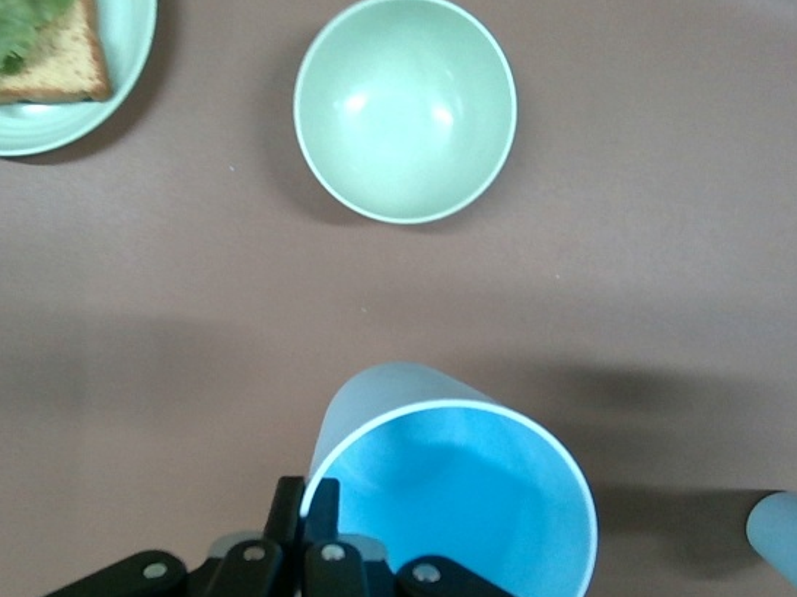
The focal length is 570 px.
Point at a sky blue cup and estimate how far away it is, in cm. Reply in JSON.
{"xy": [446, 472], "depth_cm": 21.6}
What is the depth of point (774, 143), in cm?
41.0
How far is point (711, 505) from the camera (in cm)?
44.8
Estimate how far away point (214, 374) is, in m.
0.410
